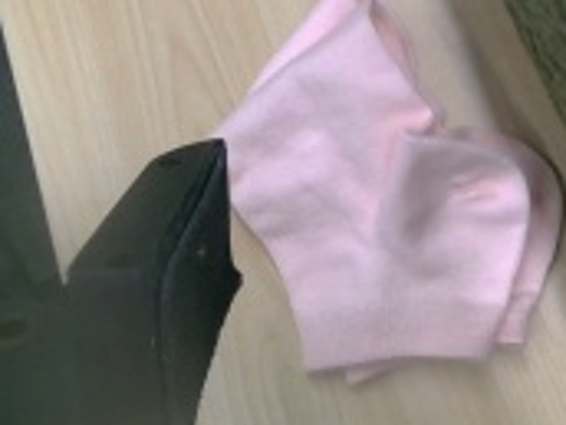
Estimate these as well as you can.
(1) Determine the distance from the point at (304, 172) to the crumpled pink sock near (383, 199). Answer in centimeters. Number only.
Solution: 3.1
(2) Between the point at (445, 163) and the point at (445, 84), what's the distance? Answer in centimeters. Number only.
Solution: 3.3
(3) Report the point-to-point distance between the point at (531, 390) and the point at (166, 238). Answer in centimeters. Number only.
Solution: 18.6
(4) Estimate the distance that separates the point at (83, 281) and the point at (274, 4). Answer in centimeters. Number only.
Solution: 22.3
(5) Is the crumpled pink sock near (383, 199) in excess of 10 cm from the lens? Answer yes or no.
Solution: Yes.
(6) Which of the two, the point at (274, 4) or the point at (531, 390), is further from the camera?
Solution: point at (274, 4)
